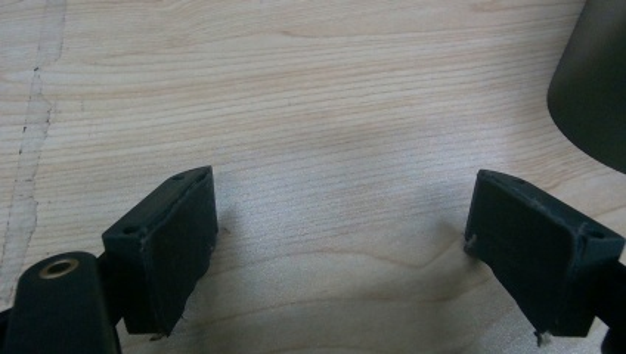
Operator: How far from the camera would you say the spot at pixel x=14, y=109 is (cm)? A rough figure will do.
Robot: 12 cm
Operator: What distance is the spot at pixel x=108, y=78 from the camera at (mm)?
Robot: 122 mm
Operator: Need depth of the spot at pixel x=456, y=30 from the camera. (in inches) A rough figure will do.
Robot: 5 in
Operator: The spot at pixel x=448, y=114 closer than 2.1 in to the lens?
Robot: No
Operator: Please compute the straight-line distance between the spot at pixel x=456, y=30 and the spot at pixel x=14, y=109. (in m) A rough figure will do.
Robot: 0.18 m
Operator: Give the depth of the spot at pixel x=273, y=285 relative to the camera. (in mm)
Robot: 89 mm
